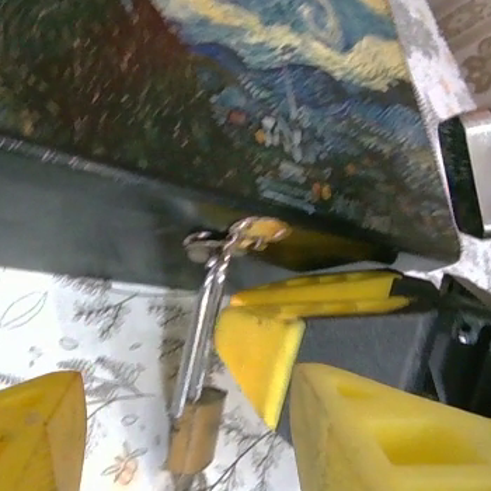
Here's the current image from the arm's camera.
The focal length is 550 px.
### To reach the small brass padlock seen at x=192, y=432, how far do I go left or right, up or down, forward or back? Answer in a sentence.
To bring the fingertips to the small brass padlock seen at x=192, y=432, the gripper must move 0.3 cm right, 8.5 cm down and 6.5 cm forward.

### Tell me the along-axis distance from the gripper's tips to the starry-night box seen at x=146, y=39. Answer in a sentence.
For the fingertips to be even with the starry-night box seen at x=146, y=39, the arm must advance 9.2 cm.

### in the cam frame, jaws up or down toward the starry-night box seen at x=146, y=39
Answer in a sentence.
In the camera picture, the jaws need to travel toward the starry-night box seen at x=146, y=39 by going up.

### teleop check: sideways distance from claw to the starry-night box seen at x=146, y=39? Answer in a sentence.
The lateral offset of the starry-night box seen at x=146, y=39 from the gripper fingertips is 1.1 cm left.

